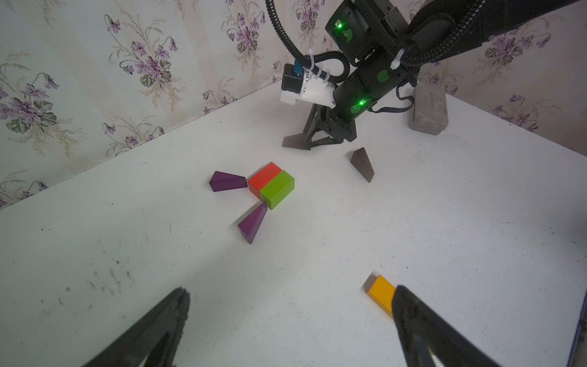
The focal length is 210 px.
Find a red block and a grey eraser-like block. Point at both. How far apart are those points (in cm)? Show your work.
Red block: at (260, 180), depth ≈ 36.5 cm
Grey eraser-like block: at (431, 113), depth ≈ 46.6 cm
Difference across the image ≈ 39.8 cm
Depth difference = 46.6 − 36.5 = 10.1 cm
Distance = √(difference across the image² + depth difference²) = √(39.8² + 10.1²) = 41.1 cm
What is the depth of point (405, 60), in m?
0.24
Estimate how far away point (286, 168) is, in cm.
42.0
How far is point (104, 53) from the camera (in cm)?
36.7
